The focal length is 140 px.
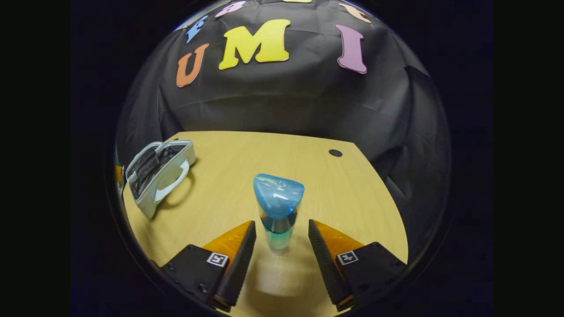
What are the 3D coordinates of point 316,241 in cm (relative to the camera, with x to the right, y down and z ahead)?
(3.1, 8.7, 10.7)

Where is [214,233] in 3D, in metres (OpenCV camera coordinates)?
(-0.129, 0.155, 0.199)

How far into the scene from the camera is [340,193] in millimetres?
319

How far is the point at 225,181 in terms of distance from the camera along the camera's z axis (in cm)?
33.4

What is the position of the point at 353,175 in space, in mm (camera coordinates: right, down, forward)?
(219, 52, 390)

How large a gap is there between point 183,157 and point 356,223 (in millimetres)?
481

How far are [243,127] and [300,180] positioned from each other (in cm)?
47.8

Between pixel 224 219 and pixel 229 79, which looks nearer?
pixel 224 219

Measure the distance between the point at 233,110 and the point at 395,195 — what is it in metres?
1.17

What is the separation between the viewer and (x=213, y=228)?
20.8 cm

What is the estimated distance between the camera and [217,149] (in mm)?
489

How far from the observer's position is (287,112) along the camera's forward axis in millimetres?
599

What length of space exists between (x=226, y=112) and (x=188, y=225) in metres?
0.62

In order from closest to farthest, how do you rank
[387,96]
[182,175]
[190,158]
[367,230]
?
[367,230] < [182,175] < [190,158] < [387,96]

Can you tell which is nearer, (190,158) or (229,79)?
(190,158)

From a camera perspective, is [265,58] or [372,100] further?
[372,100]

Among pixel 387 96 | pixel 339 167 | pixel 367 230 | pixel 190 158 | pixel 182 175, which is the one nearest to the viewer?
pixel 367 230

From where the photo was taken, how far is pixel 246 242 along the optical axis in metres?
0.10

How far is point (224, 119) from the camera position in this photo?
2.186ft

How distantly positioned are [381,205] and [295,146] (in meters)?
0.39

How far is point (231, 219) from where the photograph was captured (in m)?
0.23

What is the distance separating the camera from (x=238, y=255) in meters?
0.07

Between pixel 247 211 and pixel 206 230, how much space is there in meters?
0.10
